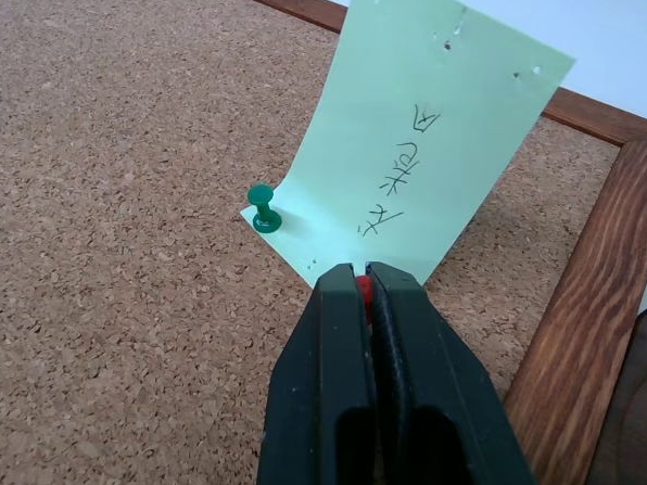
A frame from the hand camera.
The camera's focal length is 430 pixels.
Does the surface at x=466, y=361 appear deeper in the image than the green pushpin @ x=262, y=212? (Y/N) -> N
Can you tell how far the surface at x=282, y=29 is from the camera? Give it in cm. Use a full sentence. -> The surface at x=282, y=29 lies at roughly 18.0 centimeters from the camera.
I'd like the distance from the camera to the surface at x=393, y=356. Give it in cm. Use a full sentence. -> From the viewpoint of this photo, the surface at x=393, y=356 is 6.8 centimeters away.
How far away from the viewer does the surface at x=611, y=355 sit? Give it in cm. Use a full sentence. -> The z-distance from the camera to the surface at x=611, y=355 is 9.7 centimeters.
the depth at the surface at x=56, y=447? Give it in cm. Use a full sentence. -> From the viewpoint of this photo, the surface at x=56, y=447 is 8.3 centimeters away.
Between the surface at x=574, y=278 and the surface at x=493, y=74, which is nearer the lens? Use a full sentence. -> In the depth comparison of the surface at x=493, y=74 and the surface at x=574, y=278, the closer one is the surface at x=493, y=74.
